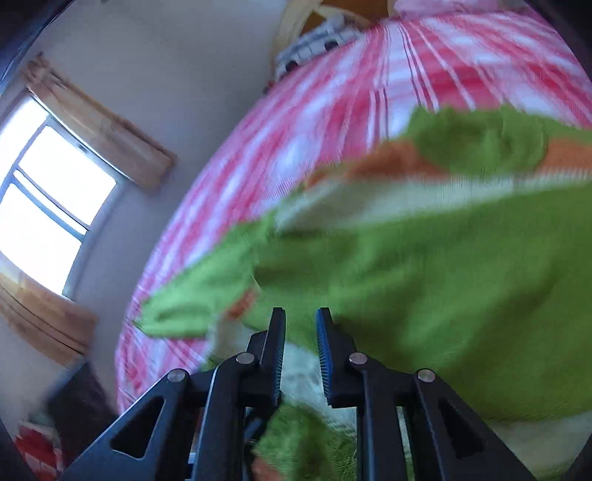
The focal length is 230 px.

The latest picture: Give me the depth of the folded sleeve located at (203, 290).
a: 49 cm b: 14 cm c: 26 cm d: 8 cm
c
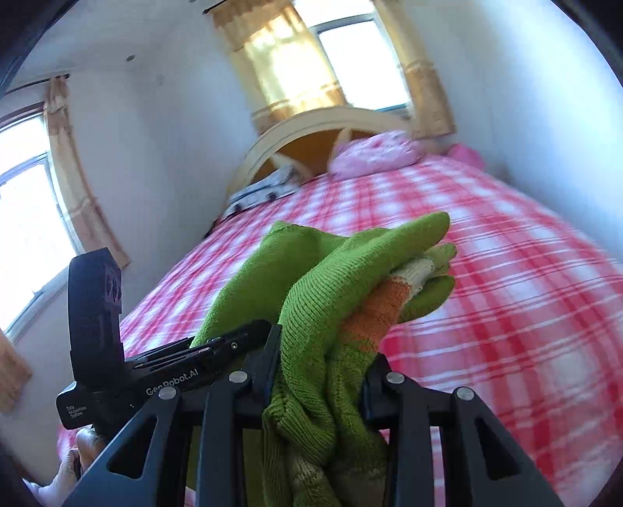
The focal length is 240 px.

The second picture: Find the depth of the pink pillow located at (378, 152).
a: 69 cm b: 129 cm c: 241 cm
b
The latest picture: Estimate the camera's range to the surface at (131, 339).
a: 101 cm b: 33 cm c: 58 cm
c
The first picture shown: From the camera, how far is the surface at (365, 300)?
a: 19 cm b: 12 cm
b
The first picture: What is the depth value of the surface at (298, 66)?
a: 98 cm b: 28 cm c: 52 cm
a
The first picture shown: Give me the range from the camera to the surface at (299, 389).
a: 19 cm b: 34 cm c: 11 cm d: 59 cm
c
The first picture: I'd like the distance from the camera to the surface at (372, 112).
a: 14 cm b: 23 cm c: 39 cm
b
